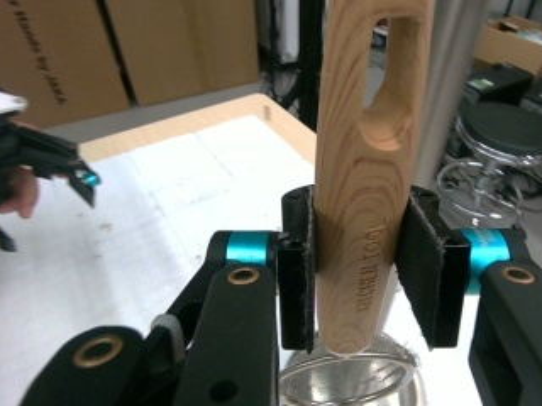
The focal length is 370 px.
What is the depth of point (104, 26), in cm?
174.6
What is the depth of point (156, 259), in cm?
49.7
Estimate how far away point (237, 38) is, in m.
2.093
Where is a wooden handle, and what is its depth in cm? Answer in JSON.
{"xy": [366, 146], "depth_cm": 7.9}
